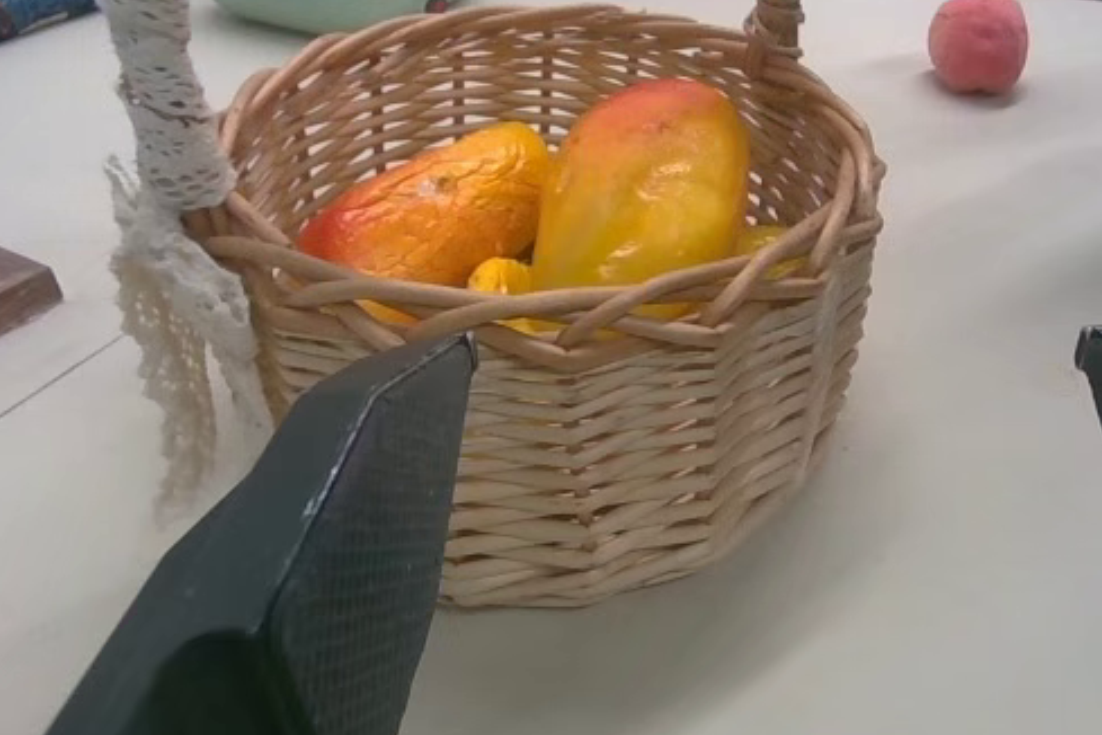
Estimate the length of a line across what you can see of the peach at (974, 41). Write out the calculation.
True span ≈ 6.0 cm
Endpoints: (929, 41), (1028, 41)
Span in pixels = 1028 − 929 = 99 px
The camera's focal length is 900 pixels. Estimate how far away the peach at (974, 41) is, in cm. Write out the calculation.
Distance = focal length × true span ÷ span in pixels = 900 × 6.0 ÷ 99 = 54.5 cm
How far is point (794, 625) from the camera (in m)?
0.234
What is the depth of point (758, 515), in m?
0.258
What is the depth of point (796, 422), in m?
0.245
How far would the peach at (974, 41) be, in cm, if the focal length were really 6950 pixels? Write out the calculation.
Distance = focal length × true span ÷ span in pixels = 6950 × 6.0 ÷ 99 = 421.2 cm
